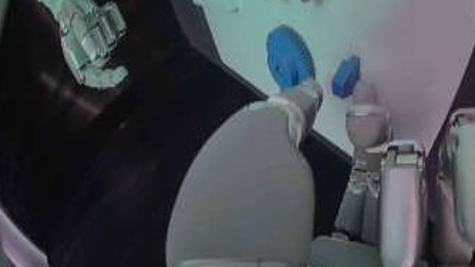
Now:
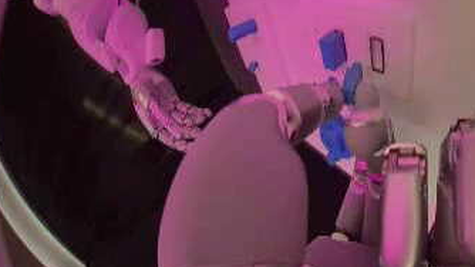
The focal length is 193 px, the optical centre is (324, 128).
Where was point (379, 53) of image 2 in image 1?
out of view
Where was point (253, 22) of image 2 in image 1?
out of view
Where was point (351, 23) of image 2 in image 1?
out of view
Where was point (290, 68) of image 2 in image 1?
out of view
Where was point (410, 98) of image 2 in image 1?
out of view
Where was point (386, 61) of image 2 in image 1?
out of view
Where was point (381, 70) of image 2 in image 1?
out of view
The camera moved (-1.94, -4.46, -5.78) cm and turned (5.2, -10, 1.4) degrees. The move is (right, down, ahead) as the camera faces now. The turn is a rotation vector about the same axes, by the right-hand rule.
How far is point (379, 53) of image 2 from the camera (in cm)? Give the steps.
Same point in image 1: out of view, so can't triangulate
Estimated depth ≈ 13.1 cm
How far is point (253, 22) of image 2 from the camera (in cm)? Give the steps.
Same point in image 1: out of view, so can't triangulate
Estimated depth ≈ 22.7 cm
